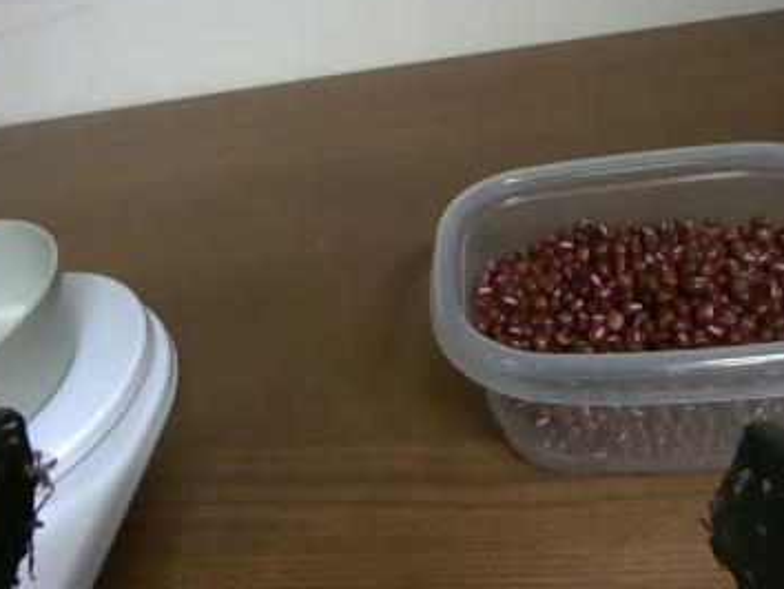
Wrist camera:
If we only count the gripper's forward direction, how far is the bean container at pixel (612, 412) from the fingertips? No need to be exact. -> 11 centimeters ahead.
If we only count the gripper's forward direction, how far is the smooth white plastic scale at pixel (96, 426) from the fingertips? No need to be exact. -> 14 centimeters ahead.
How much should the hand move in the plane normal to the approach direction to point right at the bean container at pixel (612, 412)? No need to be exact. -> Aligning the claw with the bean container at pixel (612, 412) in gripper coordinates takes 7 centimeters to the right and 9 centimeters down.
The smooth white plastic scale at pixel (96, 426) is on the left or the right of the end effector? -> I'd say left.
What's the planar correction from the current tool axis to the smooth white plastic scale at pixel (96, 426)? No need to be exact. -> It's 11 centimeters to the left and 13 centimeters down in the gripper's frame.
